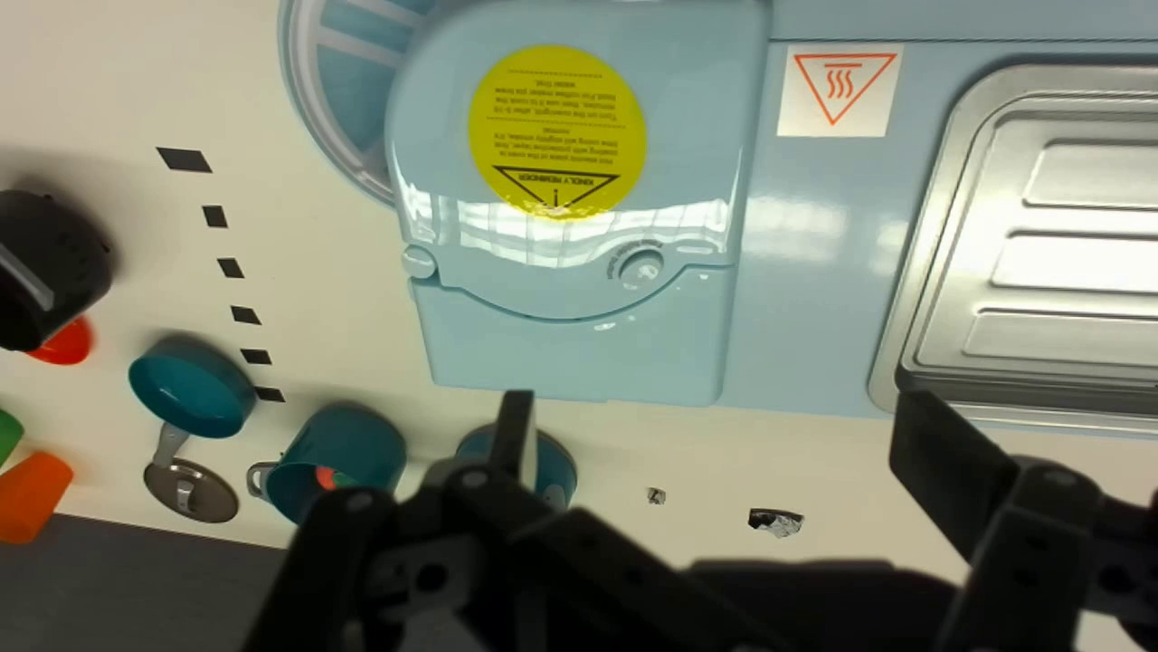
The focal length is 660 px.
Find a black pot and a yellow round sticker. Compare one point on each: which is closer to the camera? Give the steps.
Black pot: at (44, 272), depth ~ 51.1 cm
Yellow round sticker: at (557, 130), depth ~ 23.5 cm
Comparison: 23.5 < 51.1
Answer: yellow round sticker
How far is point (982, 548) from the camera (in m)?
0.091
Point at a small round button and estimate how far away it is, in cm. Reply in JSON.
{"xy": [641, 267], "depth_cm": 26.2}
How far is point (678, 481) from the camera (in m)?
0.621
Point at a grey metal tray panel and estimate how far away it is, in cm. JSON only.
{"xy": [1077, 263], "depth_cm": 24.9}
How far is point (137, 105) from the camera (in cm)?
48.7
